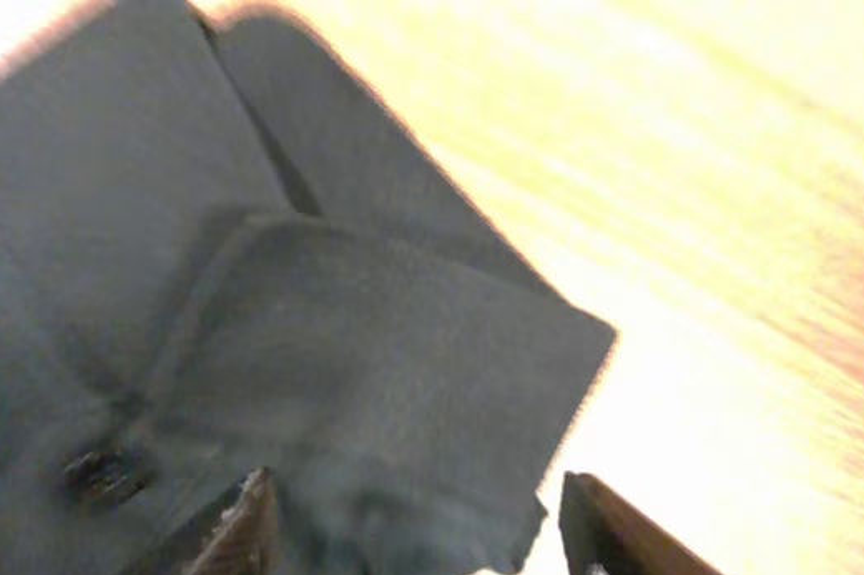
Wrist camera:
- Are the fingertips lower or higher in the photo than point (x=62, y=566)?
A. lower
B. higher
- B
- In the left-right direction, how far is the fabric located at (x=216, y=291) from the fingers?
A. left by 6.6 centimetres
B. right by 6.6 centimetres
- A
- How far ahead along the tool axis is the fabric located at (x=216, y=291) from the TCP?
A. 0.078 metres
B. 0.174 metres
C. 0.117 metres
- A
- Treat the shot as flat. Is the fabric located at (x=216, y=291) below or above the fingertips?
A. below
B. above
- B
